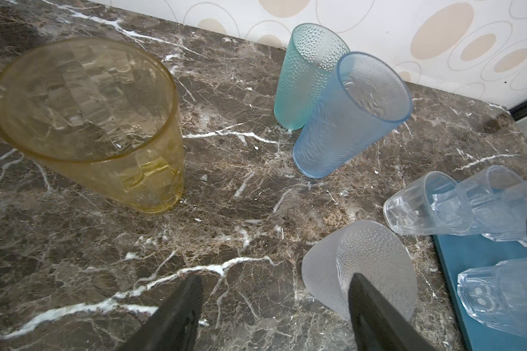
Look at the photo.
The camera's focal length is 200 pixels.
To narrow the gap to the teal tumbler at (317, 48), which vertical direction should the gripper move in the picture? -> Up
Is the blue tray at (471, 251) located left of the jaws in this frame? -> No
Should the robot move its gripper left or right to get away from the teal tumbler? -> Left
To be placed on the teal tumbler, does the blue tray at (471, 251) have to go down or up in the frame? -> Up
